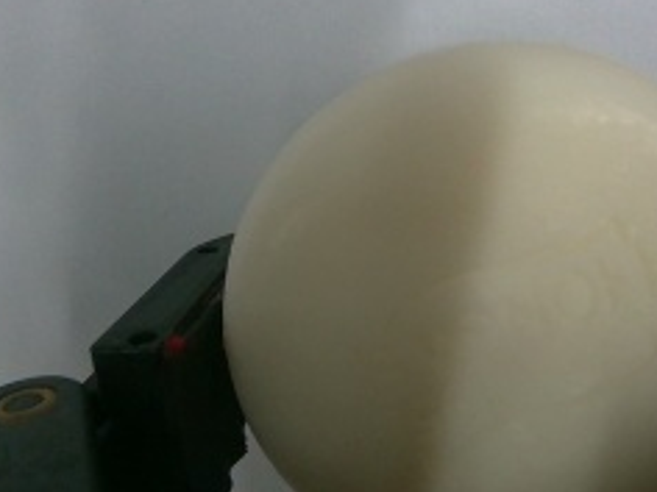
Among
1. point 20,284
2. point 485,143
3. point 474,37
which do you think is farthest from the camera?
point 20,284

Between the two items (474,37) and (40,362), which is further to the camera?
(40,362)

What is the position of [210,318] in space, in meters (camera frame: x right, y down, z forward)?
(-0.014, 0.009, 0.078)

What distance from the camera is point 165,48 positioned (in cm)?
9.9

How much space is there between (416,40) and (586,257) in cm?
5.3

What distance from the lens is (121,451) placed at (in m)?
0.072

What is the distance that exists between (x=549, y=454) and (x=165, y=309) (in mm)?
48

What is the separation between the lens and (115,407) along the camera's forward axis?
71 millimetres

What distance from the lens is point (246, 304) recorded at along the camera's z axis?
63mm

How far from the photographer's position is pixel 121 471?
0.072 m

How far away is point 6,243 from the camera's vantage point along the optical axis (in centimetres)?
11.1

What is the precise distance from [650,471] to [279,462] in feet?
0.126

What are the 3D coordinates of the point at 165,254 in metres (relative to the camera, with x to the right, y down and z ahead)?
(-0.027, 0.001, 0.108)

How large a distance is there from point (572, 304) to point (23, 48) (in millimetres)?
93

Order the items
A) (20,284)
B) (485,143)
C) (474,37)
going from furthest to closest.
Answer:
(20,284) > (474,37) > (485,143)

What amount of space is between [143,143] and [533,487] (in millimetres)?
79

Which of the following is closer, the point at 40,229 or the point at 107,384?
the point at 107,384

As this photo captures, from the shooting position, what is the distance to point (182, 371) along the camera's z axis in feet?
0.233

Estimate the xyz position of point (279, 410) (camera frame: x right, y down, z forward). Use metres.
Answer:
(-0.005, 0.017, 0.063)

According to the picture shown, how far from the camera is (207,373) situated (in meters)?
0.076

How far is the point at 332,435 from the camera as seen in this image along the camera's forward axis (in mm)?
62

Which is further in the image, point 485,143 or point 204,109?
point 204,109
